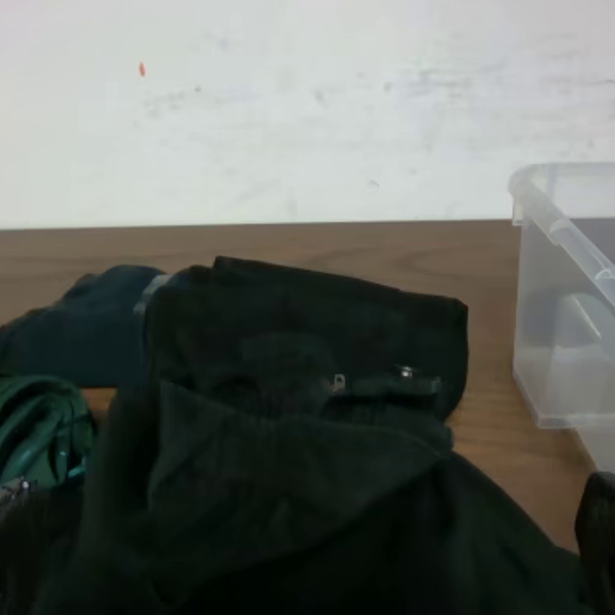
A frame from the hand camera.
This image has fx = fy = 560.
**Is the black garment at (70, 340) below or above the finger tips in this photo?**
above

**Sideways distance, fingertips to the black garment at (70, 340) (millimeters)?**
left 164 millimeters

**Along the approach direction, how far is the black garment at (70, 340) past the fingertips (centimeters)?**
27.2 centimeters

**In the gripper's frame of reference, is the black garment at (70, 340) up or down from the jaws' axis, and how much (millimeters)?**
down 121 millimeters

